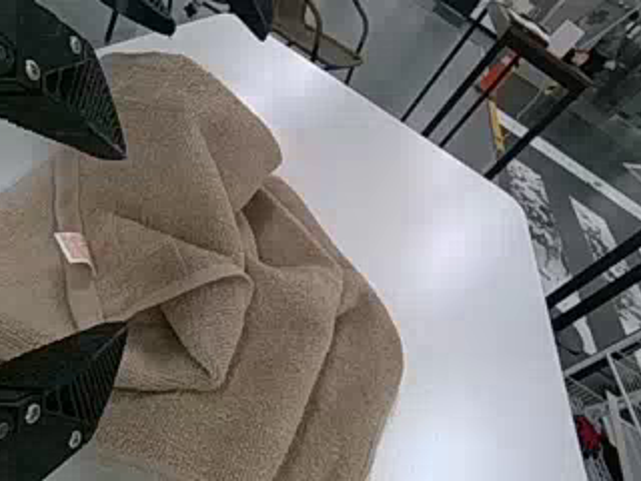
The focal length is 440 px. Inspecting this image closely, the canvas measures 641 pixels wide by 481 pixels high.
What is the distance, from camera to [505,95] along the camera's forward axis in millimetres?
5737

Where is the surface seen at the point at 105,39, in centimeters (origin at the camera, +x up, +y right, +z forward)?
(98.0, -104.9, 202.0)

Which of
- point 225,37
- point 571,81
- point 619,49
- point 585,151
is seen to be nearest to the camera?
point 225,37

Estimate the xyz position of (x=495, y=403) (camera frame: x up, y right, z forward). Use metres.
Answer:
(-0.141, 0.150, 0.386)

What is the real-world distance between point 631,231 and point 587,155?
2013mm

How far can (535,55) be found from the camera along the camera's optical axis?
60.37 inches

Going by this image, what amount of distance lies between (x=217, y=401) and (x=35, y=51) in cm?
18.5

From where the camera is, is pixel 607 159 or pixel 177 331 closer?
pixel 177 331

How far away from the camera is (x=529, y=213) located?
3318mm

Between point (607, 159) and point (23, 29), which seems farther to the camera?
point (607, 159)

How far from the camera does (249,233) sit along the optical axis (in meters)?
0.319

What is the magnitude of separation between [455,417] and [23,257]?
1.075 ft

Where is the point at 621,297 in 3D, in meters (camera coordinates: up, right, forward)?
(-0.391, 2.052, 3.123)

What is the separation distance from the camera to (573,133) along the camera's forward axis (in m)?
6.744

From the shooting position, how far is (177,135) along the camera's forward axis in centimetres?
26.6

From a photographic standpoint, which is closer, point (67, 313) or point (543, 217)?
point (67, 313)

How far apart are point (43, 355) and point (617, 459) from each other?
196.1 centimetres

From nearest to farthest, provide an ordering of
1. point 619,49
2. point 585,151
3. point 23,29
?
1. point 23,29
2. point 585,151
3. point 619,49

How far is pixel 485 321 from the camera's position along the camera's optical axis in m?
0.466

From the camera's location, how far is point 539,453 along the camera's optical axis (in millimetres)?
372

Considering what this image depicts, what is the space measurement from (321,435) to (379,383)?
0.192ft

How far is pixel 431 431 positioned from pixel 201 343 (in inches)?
7.62

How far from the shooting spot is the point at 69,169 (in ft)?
0.953
